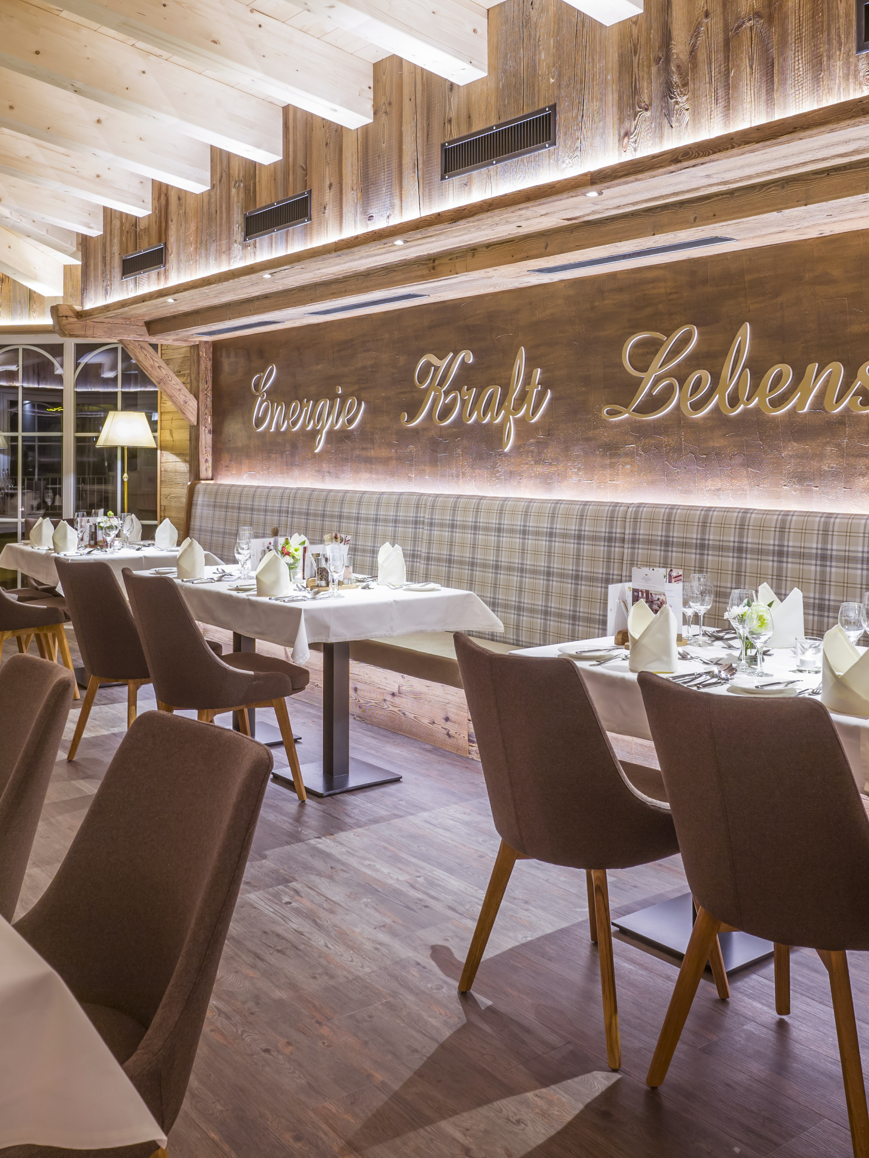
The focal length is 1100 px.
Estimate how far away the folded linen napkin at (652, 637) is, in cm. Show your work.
Edges: (642, 601), (642, 671)
Actual size ≈ 18.5 cm
Size in the image = 671 - 601 = 70 px
Distance from the camera = focal length * actual size / size in the image = 1100 * 18.5 / 70 = 290.7 cm
